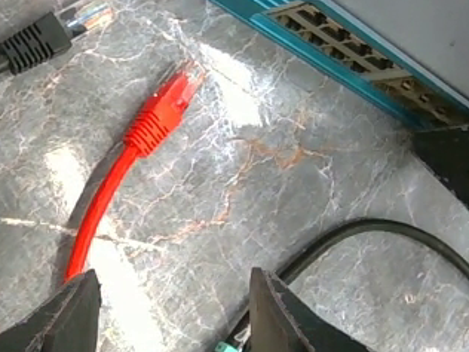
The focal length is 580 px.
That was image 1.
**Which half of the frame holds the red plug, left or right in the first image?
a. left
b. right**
a. left

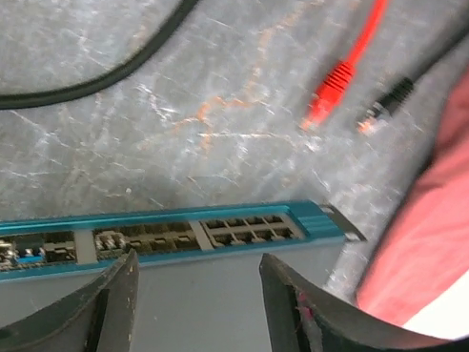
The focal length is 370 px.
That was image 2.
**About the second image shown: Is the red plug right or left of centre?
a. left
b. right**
b. right

